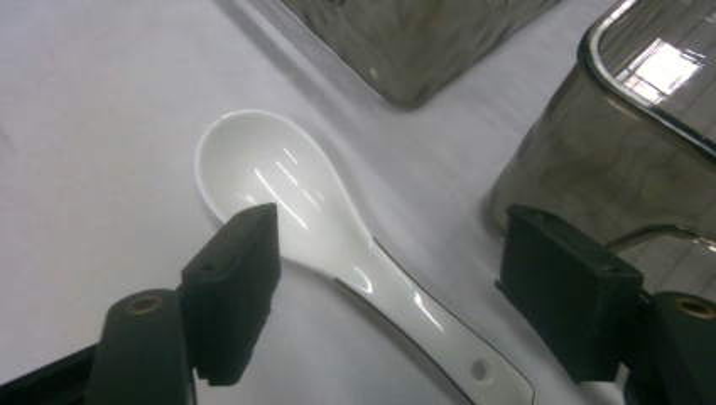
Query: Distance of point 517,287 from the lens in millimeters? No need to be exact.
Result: 89 millimeters
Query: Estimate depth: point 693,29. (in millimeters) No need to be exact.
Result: 164 millimeters
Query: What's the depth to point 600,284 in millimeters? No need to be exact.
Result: 63 millimeters
